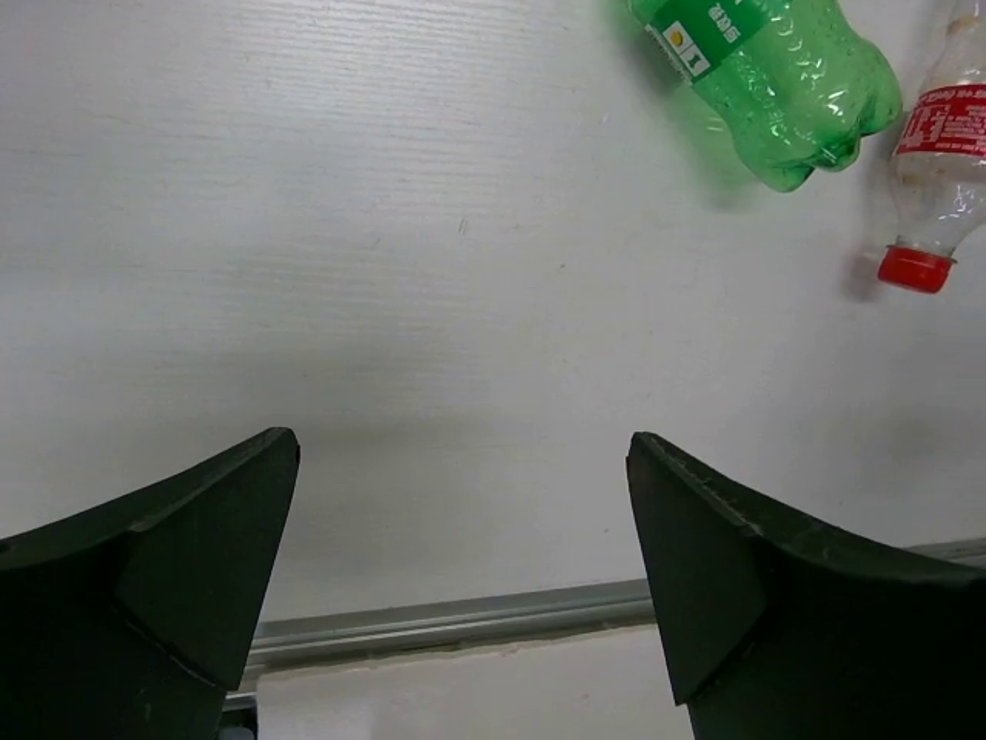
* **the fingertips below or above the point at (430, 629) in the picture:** above
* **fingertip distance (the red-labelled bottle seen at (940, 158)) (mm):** 290
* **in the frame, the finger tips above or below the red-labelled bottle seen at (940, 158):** below
